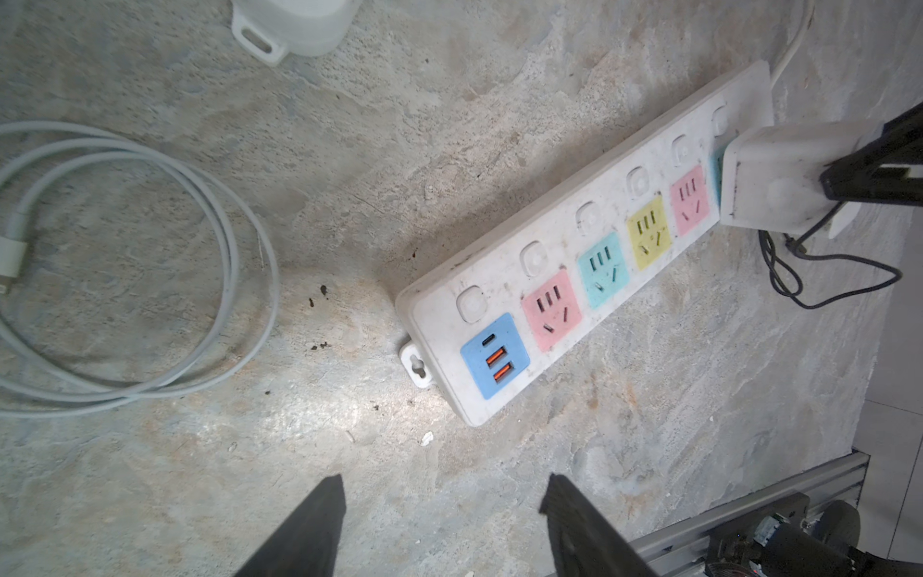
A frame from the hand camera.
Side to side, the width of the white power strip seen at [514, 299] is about 81 mm.
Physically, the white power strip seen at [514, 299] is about 302 mm in length.
